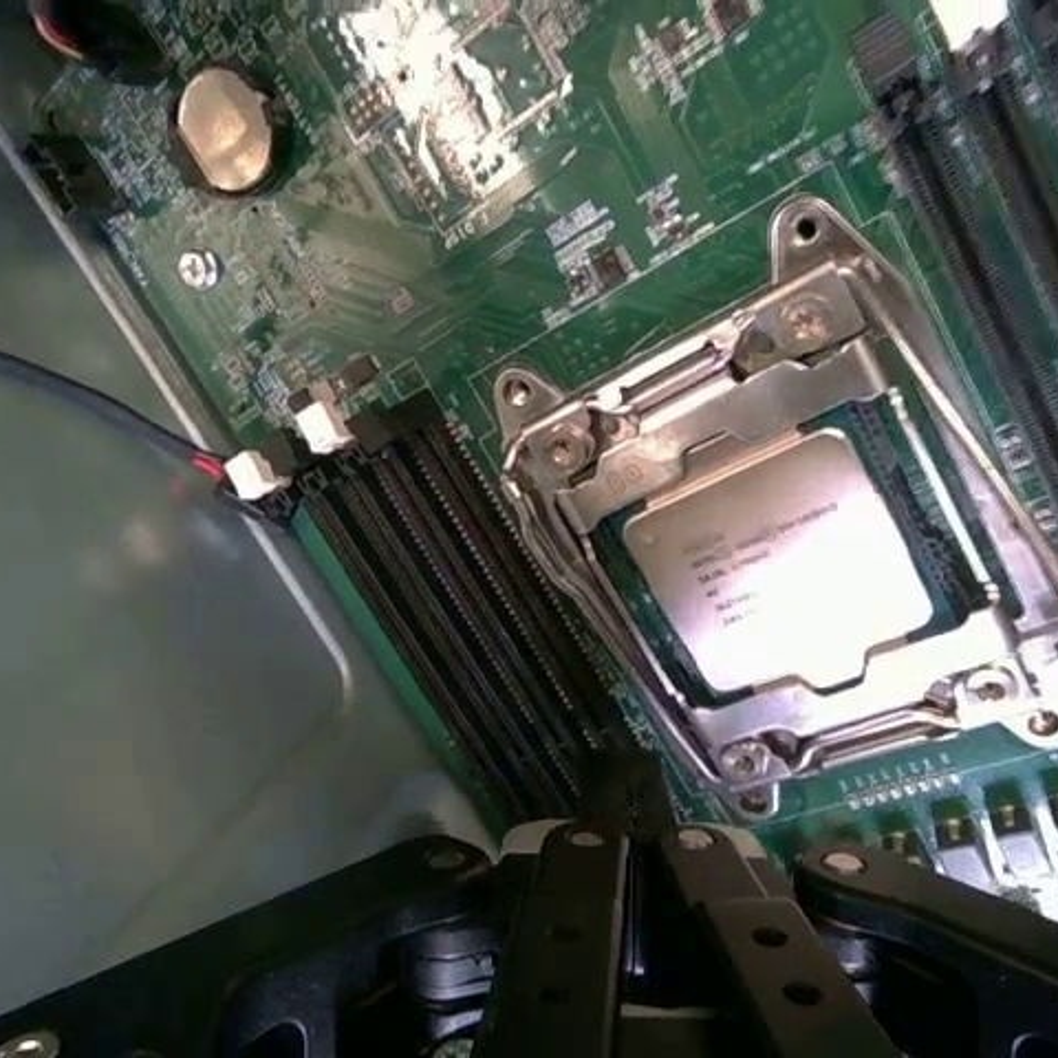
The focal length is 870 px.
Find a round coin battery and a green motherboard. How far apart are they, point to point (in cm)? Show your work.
Round coin battery: pixel (223, 120), depth ~ 15.5 cm
Green motherboard: pixel (600, 133), depth ~ 14.0 cm
Offset in the image plane ~ 6.8 cm
Depth offset = 15.5 - 14.0 = 1.5 cm
Distance = sqrt(offset in the image plane**2 + depth offset**2) = sqrt(6.8**2 + 1.5**2) = 7.0 cm
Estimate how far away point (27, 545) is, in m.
0.142
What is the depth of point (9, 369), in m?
0.150
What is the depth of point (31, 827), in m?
0.126
